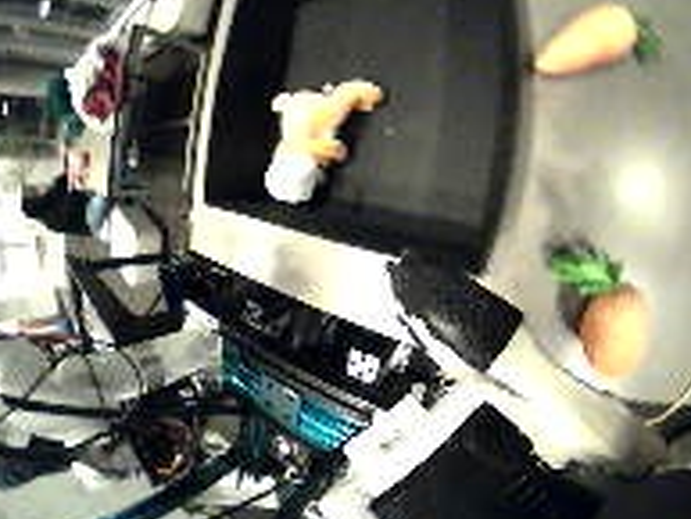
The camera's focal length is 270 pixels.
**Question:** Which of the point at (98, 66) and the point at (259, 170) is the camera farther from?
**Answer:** The point at (98, 66)

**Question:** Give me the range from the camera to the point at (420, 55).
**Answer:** About 0.302 m

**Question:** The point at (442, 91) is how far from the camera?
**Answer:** About 0.302 m

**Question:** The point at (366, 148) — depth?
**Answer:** About 0.367 m

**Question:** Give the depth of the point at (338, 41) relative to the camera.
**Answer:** About 0.349 m

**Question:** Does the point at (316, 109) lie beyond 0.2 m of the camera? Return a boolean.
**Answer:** True

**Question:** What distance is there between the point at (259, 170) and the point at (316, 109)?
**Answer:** About 0.167 m

